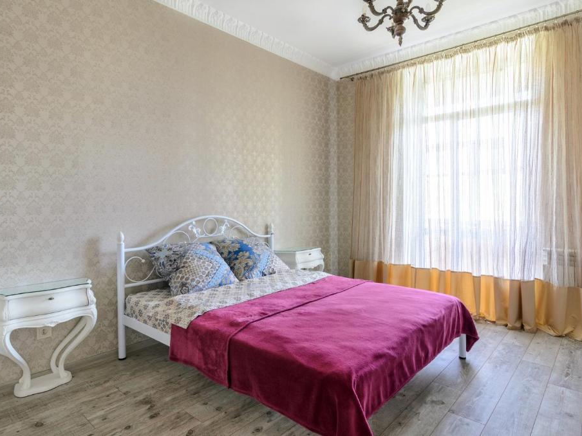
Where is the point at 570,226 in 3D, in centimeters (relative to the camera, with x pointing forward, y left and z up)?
(317, -250, -8)

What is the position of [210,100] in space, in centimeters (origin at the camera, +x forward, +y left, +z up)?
(356, 79, 115)

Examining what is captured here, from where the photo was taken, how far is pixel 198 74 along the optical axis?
3451mm

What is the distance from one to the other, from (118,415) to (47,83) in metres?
2.25

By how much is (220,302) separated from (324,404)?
47.0 inches

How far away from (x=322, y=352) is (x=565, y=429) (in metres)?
1.42

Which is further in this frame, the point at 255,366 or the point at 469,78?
the point at 469,78

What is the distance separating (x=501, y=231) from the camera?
11.7 feet

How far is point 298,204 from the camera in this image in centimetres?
451

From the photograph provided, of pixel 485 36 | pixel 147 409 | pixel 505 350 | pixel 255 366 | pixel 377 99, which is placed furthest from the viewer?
pixel 377 99

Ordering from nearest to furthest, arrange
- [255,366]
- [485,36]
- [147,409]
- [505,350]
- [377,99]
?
[255,366] < [147,409] < [505,350] < [485,36] < [377,99]

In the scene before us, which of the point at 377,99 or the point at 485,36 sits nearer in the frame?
the point at 485,36

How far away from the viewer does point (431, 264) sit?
13.3ft

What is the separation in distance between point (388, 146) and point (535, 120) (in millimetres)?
1523

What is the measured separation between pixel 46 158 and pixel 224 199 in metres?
1.54

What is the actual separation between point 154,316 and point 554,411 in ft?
8.47

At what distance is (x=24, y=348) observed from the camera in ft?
8.26

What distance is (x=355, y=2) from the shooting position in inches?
129

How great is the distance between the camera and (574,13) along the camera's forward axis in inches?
124

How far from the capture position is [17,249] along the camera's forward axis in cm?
248

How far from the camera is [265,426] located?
2001mm

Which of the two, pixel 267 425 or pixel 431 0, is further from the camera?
pixel 431 0

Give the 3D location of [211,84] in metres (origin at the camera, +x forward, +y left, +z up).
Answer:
(3.56, 0.77, 1.30)
